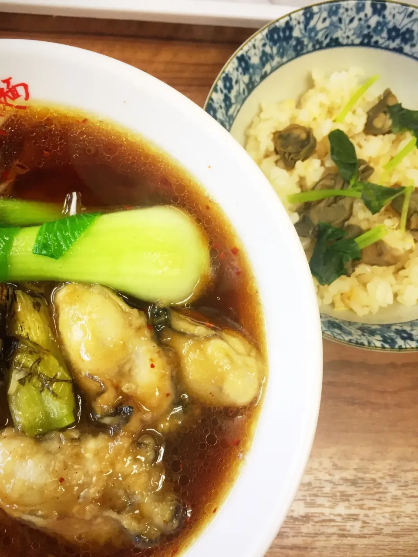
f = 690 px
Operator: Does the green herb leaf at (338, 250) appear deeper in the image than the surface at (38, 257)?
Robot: yes
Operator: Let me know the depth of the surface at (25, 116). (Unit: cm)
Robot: around 20.5 centimetres
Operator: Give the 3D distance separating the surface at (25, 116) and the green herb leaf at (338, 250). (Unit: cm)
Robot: around 11.0 centimetres
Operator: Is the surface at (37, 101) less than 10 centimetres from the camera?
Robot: no
